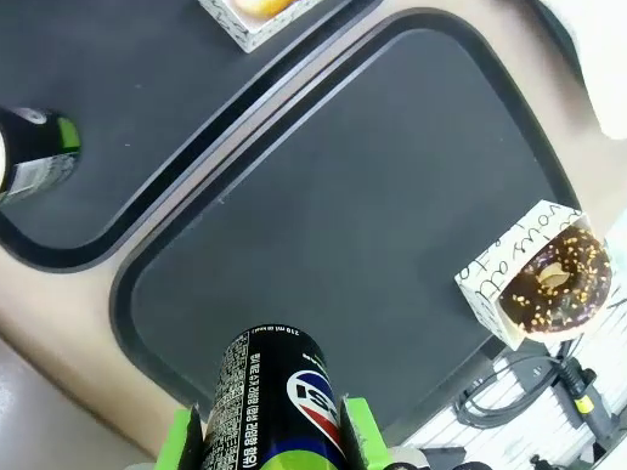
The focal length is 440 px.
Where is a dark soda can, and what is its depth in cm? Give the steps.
Location: (270, 390)
Opposite edges: (202, 451), (343, 451)
Span in the image = 343 - 202 = 141 px
True span ~ 4.0 cm
Distance from the camera = focal length * true span / span in the image = 440 * 4.0 / 141 = 12.5 cm
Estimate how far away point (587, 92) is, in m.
0.271
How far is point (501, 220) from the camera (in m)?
0.304
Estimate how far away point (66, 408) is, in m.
0.325
